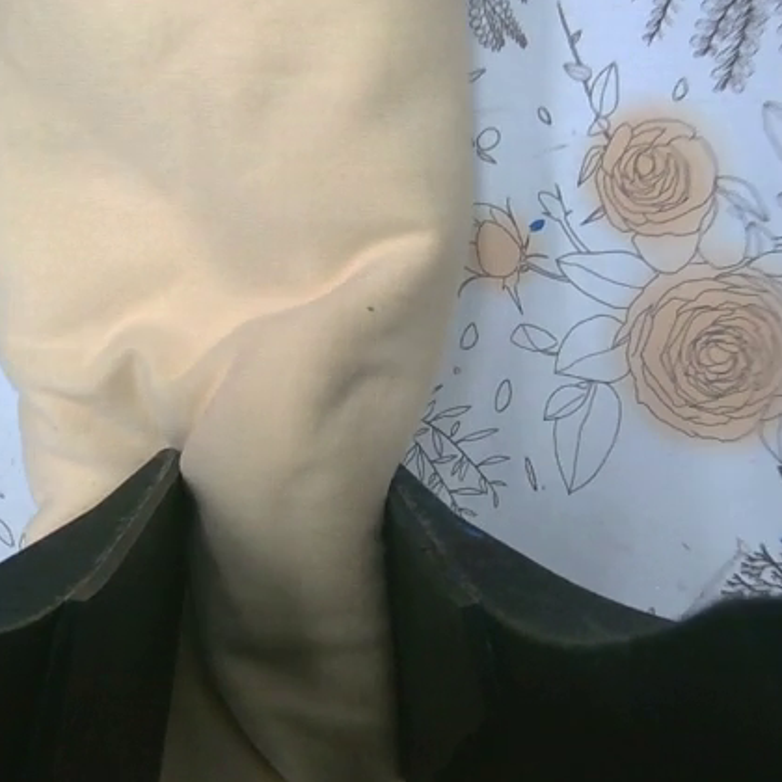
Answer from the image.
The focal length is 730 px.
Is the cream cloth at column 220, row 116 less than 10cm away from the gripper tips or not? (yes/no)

Yes.

